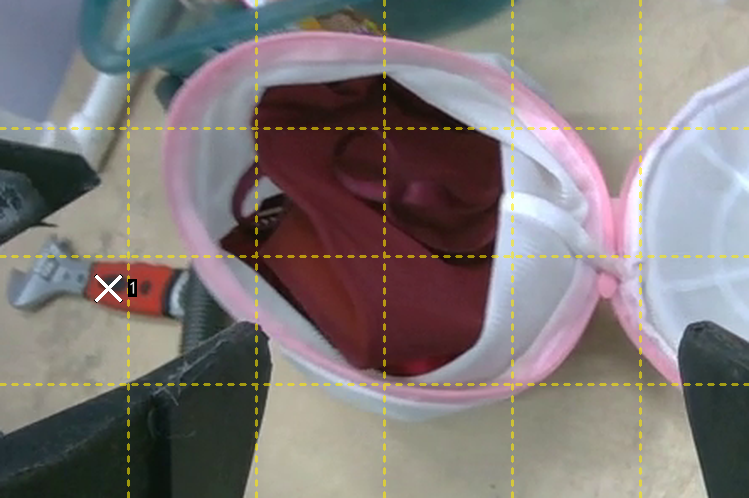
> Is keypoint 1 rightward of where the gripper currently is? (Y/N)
N
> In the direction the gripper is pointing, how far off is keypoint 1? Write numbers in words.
Twenty-three centimetres
